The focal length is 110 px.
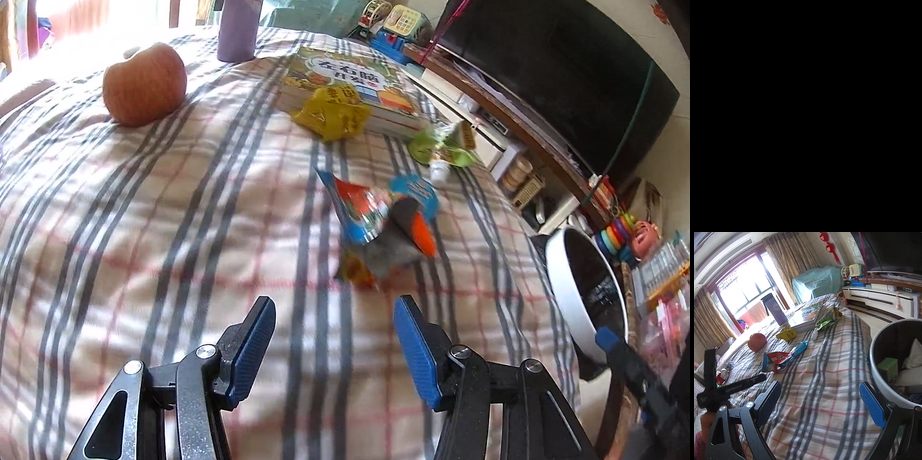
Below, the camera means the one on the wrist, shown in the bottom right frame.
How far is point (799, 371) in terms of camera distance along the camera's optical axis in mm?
239

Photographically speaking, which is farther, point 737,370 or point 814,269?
point 814,269

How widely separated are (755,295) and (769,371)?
4019 mm

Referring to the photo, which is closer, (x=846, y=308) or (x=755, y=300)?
(x=846, y=308)

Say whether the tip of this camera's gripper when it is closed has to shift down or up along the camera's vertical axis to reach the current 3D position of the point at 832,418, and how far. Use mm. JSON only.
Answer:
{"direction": "down", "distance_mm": 61}

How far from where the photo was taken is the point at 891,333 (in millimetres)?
185

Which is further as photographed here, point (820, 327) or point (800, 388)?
point (820, 327)

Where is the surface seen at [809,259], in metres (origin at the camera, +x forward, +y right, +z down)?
(1.989, -0.046, -2.072)

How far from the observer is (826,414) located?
0.455ft

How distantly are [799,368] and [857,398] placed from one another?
0.479 feet

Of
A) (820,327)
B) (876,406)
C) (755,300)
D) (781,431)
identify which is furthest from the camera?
(755,300)

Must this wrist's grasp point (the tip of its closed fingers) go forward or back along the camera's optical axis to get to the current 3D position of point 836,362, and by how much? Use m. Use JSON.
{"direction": "forward", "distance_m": 0.081}

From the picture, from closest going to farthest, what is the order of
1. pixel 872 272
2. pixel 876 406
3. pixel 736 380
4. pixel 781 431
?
pixel 876 406
pixel 781 431
pixel 736 380
pixel 872 272

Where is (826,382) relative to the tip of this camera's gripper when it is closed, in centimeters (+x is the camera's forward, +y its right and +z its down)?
(6.0, 1.9, 2.1)

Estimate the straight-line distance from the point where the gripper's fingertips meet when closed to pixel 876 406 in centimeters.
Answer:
7.4

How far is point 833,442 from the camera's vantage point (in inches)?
3.91

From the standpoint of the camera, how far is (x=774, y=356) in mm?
270

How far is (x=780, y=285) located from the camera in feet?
7.324

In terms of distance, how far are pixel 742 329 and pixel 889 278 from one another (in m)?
3.060

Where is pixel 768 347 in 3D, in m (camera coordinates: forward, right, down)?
(0.436, -0.169, 0.004)

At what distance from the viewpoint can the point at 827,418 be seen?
134 mm

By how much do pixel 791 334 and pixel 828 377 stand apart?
0.229 m

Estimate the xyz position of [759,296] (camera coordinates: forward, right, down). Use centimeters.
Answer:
(334.5, -177.7, -181.0)

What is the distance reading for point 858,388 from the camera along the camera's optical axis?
13.8 cm

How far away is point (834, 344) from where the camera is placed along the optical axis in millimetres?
248

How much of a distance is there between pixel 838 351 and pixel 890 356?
0.137 metres

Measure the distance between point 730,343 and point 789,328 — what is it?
233.2cm
